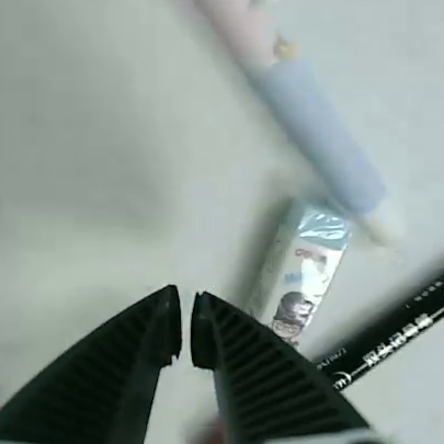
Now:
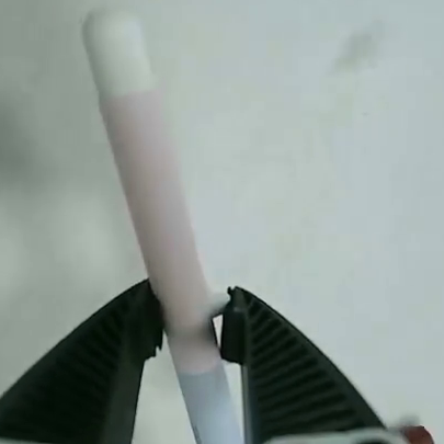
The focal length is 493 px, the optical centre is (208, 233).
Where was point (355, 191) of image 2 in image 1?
out of view
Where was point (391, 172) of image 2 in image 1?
out of view
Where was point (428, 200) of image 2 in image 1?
out of view
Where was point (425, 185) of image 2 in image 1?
out of view
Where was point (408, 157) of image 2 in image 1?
out of view
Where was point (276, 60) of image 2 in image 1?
out of view
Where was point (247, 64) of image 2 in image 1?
out of view
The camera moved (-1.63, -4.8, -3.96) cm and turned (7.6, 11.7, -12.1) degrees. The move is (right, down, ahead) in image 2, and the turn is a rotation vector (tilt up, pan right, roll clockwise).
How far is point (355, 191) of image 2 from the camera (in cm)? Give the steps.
Match in image 1: out of view, so can't triangulate
Depth by eye ~ 19.1 cm
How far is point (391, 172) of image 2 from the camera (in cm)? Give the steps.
Match in image 1: out of view, so can't triangulate
Depth by eye ~ 19.3 cm
